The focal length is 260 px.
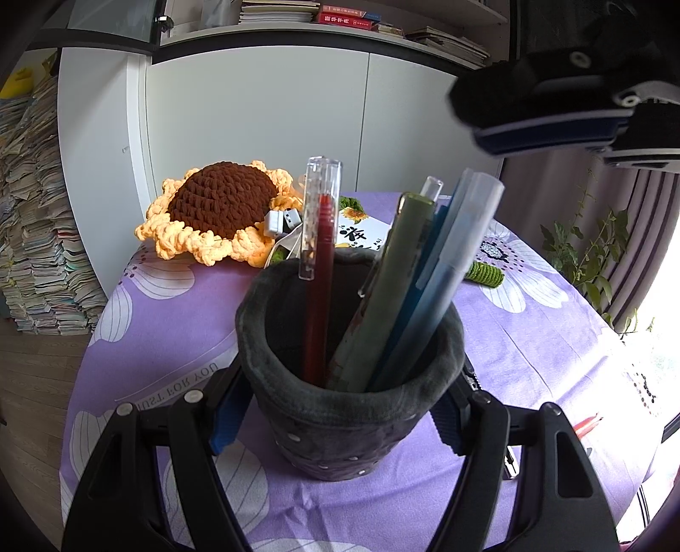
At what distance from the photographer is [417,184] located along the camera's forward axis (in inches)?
27.45

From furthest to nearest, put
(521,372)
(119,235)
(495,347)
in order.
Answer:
1. (119,235)
2. (495,347)
3. (521,372)

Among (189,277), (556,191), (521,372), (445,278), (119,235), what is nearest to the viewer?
(445,278)

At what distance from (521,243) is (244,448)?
0.453 m

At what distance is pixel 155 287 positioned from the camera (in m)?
0.212

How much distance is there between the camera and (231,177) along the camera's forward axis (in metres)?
0.239

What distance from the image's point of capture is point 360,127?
1.822ft

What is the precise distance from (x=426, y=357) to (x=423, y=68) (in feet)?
2.345

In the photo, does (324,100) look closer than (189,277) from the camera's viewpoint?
No

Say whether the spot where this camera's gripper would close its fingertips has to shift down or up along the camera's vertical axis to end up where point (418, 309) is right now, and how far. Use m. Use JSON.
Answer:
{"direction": "up", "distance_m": 0.026}

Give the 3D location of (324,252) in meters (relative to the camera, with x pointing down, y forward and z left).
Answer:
(-0.008, 0.088, 0.006)

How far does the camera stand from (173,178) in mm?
491

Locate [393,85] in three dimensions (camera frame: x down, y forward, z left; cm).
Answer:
(-46.8, 50.1, -12.7)

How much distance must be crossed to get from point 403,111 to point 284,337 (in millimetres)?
659

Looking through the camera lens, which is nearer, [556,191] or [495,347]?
[495,347]

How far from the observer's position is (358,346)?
0.079 meters

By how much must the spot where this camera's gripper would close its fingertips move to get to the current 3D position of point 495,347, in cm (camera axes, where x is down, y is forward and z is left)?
(2.5, 5.8, -13.1)

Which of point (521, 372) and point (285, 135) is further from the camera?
point (285, 135)

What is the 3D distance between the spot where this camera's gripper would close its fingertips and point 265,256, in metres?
0.139

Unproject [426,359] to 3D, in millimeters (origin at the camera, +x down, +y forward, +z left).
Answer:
(25, 75, -26)

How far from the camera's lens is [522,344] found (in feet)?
0.624

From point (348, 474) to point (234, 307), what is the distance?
0.158 meters

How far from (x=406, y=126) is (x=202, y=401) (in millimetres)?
700

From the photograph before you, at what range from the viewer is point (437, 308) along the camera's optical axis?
6.9 cm

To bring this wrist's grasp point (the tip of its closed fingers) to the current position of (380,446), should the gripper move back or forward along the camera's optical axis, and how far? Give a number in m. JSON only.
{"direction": "back", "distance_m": 0.062}

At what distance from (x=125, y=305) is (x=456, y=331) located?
26.8 centimetres

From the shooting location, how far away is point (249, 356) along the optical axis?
59 millimetres
